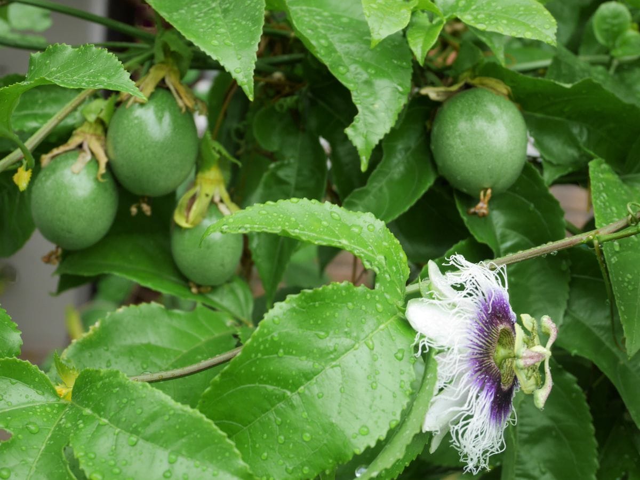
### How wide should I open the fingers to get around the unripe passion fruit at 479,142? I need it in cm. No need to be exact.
5cm

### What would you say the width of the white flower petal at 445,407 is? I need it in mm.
11mm

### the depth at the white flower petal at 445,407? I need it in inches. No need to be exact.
15in

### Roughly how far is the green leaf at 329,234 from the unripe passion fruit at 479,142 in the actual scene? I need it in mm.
120mm

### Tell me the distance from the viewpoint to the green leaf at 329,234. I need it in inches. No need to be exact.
15in

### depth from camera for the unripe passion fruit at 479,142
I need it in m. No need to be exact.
0.46m

